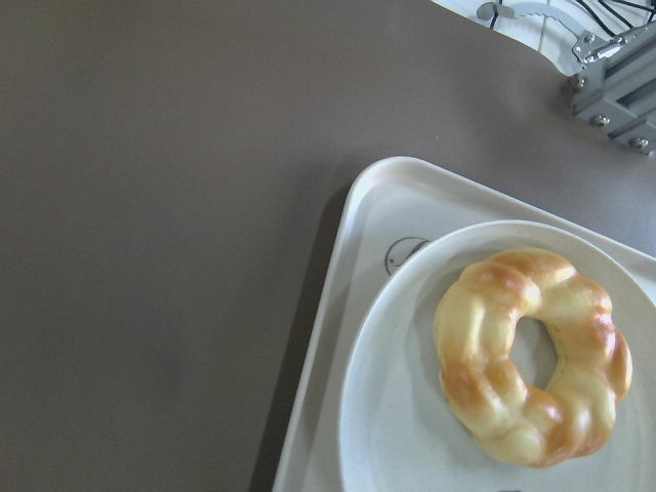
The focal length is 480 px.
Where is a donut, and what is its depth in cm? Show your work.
Pixel: (525, 424)
Edges: (494, 254), (568, 458)
Size in pixels = sqrt((568 - 494)^2 + (458 - 254)^2) = 217 px
True size: about 9.8 cm
Distance from the camera = focal length * true size / size in pixels = 480 * 9.8 / 217 = 21.7 cm
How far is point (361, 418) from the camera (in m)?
0.21
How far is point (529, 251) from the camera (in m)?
0.24
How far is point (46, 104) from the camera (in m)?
0.21
